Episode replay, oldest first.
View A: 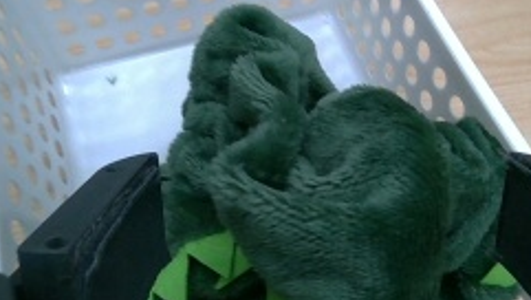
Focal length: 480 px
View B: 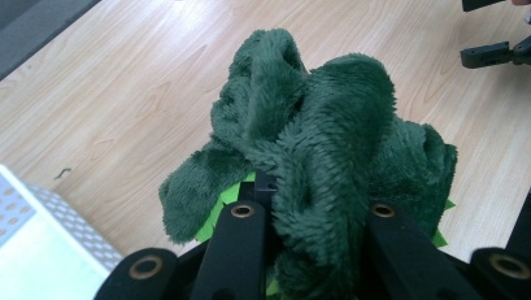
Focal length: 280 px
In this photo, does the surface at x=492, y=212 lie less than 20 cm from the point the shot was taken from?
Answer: No.
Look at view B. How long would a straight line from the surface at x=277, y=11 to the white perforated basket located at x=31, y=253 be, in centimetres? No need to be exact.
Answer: 41 cm.
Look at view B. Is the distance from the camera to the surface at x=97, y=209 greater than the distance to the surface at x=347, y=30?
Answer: No.
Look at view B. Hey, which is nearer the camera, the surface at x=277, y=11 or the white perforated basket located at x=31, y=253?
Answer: The white perforated basket located at x=31, y=253.
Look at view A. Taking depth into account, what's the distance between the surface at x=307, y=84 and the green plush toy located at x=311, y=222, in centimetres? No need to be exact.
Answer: 9 cm.
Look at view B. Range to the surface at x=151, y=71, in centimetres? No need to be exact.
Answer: 37 cm.
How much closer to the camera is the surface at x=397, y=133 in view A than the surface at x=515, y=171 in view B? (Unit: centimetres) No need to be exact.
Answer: 18 cm.
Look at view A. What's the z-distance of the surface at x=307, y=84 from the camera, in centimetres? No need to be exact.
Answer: 18 cm.
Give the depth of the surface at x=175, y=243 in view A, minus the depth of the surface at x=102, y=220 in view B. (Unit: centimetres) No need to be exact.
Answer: -15 cm.
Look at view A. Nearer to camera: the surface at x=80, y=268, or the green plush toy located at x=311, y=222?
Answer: The surface at x=80, y=268.
